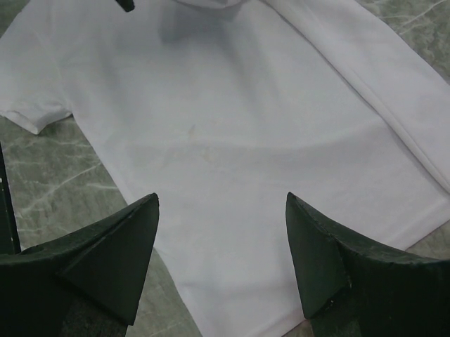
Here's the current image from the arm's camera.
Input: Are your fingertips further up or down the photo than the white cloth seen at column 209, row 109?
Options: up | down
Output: down
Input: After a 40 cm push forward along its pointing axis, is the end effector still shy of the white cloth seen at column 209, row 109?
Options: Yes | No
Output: No
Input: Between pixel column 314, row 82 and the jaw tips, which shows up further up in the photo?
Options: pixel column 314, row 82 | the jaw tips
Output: pixel column 314, row 82
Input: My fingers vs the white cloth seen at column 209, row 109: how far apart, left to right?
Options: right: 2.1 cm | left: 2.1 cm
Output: left: 2.1 cm
